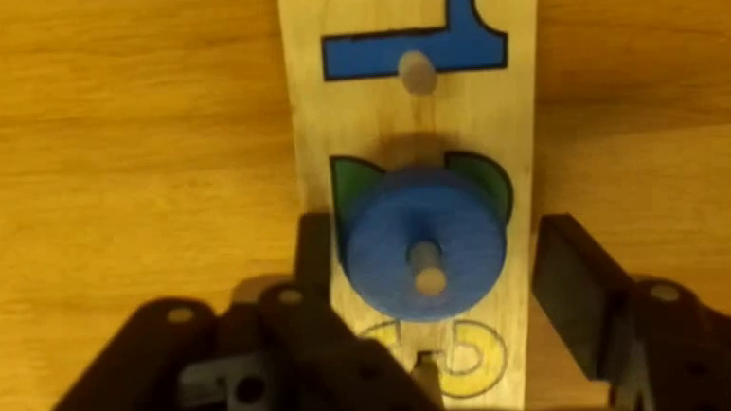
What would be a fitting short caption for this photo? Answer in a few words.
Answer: Robot gripper over a number peg toy
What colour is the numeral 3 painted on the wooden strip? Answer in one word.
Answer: Yellow
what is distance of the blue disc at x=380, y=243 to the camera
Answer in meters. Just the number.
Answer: 0.155
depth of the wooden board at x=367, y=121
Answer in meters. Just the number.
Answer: 0.156
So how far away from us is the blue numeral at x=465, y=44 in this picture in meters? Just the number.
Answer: 0.150
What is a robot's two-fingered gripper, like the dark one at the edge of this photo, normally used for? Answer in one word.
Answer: Grasping
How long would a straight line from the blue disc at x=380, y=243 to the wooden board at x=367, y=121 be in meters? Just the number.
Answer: 0.028
